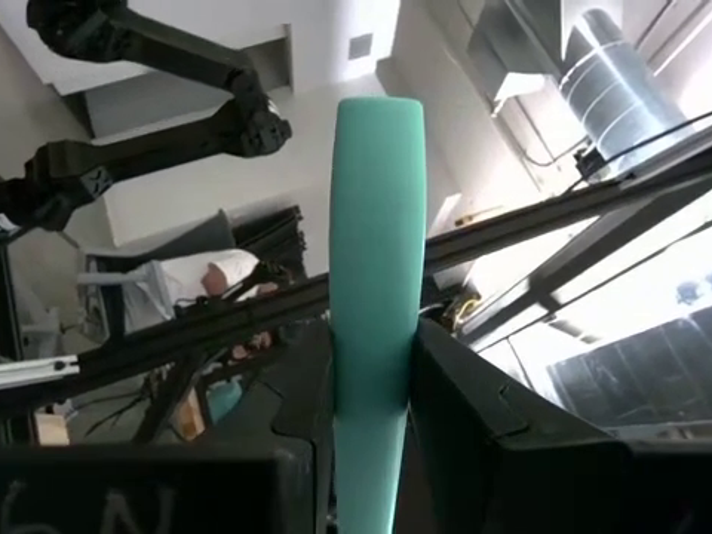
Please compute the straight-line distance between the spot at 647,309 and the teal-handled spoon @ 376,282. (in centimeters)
250.4 centimeters or so.
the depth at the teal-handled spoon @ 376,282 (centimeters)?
The camera is 9.0 centimeters from the teal-handled spoon @ 376,282.
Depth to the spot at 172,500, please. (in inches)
Roughly 1.4 inches.
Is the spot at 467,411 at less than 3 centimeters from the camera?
nope
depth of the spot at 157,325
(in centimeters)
About 54.3 centimeters from the camera.
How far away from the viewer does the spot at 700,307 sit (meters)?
Depth: 2.001 meters.
